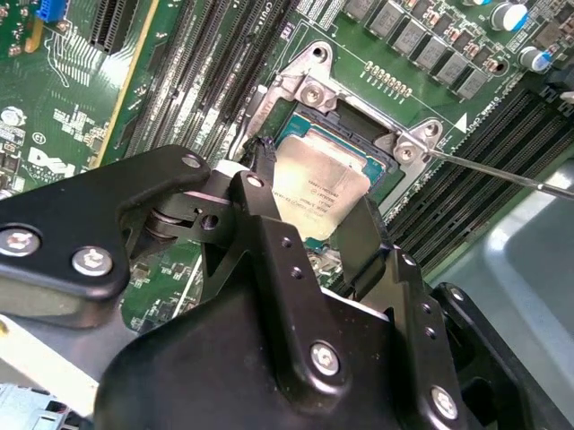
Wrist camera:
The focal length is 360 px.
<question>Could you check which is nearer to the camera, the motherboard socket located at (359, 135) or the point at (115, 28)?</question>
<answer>point at (115, 28)</answer>
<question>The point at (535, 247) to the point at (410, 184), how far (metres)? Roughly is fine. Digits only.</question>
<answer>0.06</answer>
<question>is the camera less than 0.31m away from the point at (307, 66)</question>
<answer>yes</answer>
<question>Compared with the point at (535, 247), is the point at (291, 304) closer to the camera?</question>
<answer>yes</answer>
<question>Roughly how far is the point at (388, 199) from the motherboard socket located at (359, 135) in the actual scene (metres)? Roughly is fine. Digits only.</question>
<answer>0.03</answer>
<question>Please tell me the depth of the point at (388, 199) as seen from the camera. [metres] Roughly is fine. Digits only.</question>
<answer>0.16</answer>
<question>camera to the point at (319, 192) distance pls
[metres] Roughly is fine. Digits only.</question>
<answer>0.16</answer>
